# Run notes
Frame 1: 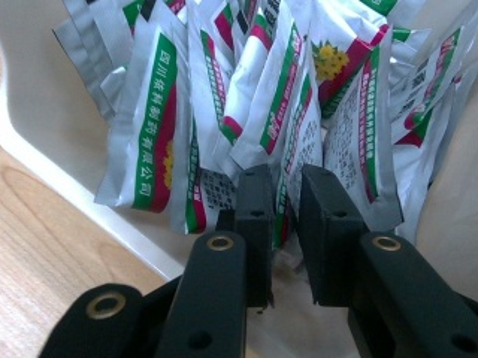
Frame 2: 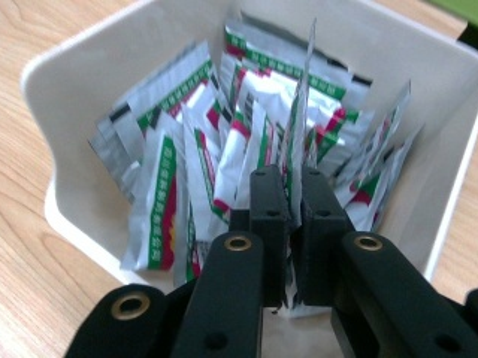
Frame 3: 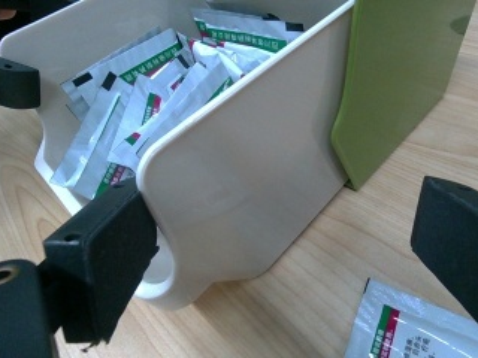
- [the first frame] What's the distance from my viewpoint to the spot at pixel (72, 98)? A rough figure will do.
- 118 millimetres
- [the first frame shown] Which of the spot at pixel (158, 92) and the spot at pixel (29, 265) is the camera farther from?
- the spot at pixel (29, 265)
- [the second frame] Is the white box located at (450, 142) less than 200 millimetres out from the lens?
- yes
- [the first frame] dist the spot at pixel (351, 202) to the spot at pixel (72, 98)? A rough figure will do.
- 102 millimetres
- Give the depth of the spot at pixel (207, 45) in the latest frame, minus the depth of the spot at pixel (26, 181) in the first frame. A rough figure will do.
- 38 millimetres
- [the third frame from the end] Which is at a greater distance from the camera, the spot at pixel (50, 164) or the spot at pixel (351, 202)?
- the spot at pixel (50, 164)
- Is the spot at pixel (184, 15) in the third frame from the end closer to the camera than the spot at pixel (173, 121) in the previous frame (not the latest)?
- yes
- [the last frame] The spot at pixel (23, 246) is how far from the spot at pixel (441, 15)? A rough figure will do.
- 286 millimetres
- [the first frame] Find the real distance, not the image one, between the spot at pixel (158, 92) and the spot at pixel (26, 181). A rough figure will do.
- 93 millimetres
